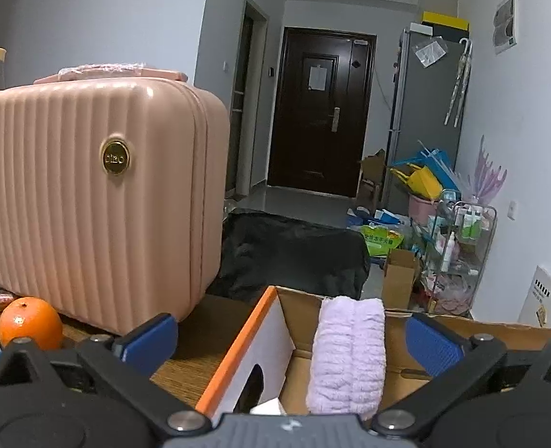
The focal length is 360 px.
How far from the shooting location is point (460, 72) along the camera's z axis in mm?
2301

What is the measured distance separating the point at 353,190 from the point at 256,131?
1.48 meters

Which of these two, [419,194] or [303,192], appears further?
[303,192]

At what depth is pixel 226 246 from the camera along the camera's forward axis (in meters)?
1.14

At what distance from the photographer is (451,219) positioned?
1.71 m

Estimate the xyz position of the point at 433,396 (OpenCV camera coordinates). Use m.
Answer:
(0.033, 0.037, 0.064)

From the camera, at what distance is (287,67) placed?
14.118 ft

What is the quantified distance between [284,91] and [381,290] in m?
3.22

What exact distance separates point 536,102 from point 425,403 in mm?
1694

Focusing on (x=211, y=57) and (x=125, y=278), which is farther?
(x=211, y=57)

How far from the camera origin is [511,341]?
270 millimetres

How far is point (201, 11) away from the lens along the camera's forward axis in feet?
7.26

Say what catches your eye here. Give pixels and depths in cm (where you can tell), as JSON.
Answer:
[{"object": "small white scrap", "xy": [268, 407]}, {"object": "wooden table", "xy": [194, 324]}, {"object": "pink suitcase", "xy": [92, 214], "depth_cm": 26.5}]

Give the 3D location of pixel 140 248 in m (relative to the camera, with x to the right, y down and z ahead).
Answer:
(-0.105, 0.019, 0.264)

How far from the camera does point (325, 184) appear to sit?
4.63m

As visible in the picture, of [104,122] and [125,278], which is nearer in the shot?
[104,122]

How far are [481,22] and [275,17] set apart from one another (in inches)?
103.02

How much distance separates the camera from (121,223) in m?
0.26
